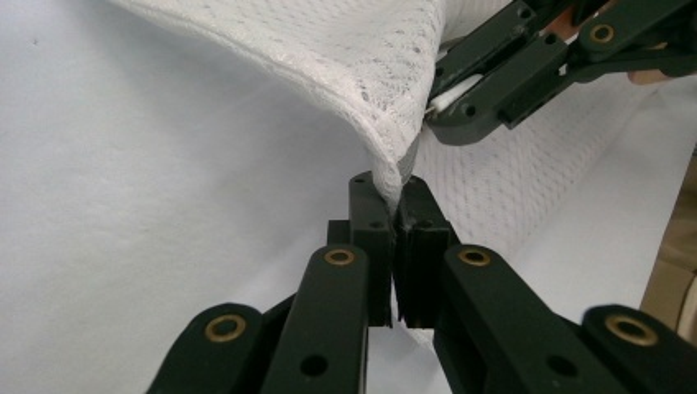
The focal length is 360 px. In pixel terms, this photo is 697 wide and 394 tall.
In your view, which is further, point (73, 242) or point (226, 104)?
point (226, 104)

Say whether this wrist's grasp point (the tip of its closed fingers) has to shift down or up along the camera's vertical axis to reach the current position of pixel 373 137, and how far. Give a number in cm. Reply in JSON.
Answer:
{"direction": "up", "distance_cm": 2.2}

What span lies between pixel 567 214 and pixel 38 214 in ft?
0.695

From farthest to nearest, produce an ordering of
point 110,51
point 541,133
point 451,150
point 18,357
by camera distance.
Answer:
point 541,133
point 451,150
point 110,51
point 18,357

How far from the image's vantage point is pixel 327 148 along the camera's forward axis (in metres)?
0.139

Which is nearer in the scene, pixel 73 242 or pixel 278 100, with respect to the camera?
pixel 73 242

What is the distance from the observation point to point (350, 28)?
142 millimetres

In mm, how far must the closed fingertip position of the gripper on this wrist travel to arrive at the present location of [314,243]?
28

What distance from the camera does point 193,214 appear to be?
117 mm

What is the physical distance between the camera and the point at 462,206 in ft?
0.502

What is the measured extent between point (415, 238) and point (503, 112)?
0.053 meters

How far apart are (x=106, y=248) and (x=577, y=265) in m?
0.194

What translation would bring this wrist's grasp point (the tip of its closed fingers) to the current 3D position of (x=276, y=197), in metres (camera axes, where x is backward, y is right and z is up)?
(-0.014, -0.035, 0.007)

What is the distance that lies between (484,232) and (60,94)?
163 millimetres

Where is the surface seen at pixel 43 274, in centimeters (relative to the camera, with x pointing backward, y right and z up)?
(-10.0, -8.6, -2.2)

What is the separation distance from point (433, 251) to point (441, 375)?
7.8 centimetres

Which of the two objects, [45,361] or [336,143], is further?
[336,143]

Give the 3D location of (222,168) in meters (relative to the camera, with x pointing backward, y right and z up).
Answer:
(-0.124, -0.044, 0.010)

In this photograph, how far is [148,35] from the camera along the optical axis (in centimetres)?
12.7

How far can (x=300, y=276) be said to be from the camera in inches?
4.86

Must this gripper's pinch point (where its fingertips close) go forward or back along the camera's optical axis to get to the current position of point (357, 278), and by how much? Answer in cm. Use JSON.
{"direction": "back", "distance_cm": 4.9}

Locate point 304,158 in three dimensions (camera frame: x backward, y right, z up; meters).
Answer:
(-0.135, -0.017, 0.015)

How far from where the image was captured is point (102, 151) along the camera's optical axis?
0.113 metres

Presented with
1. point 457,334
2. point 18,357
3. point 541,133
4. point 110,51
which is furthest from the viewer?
point 541,133

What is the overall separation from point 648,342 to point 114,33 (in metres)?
0.164

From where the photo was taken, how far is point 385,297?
3.13 inches

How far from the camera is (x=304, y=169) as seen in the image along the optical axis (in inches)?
5.28
